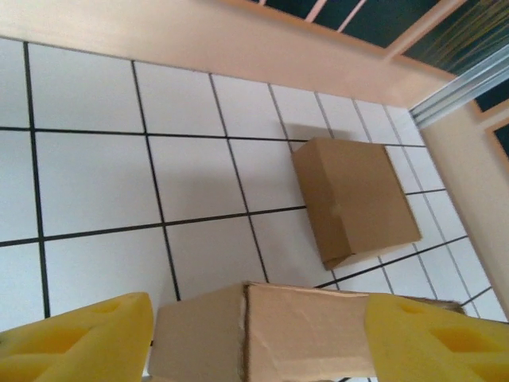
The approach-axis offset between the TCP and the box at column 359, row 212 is 26.6 centimeters.
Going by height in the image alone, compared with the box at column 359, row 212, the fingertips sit lower.
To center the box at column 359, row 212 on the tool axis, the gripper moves 12.8 centimeters right and 12.1 centimeters down.
